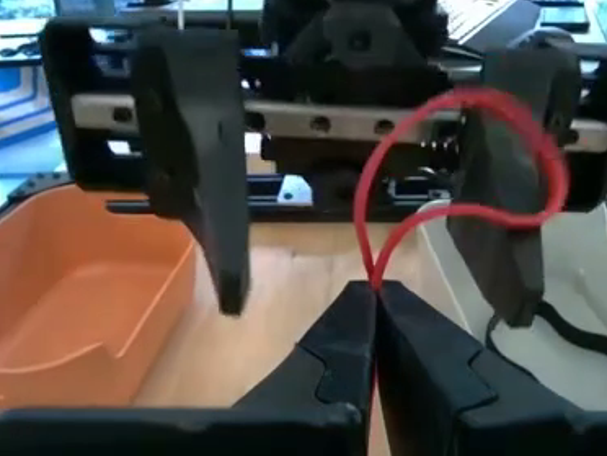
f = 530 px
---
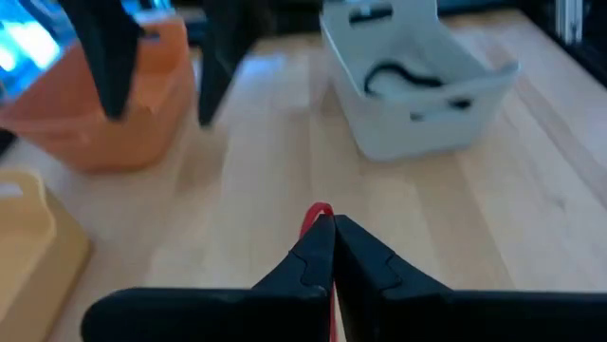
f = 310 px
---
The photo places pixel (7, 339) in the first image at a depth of 40 cm.
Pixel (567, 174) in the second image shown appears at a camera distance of 27 cm.
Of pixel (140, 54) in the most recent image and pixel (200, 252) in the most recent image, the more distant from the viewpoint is pixel (140, 54) in the most recent image.
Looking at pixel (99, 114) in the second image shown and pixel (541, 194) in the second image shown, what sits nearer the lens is pixel (541, 194) in the second image shown.
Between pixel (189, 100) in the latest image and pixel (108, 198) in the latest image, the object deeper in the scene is pixel (189, 100) in the latest image.
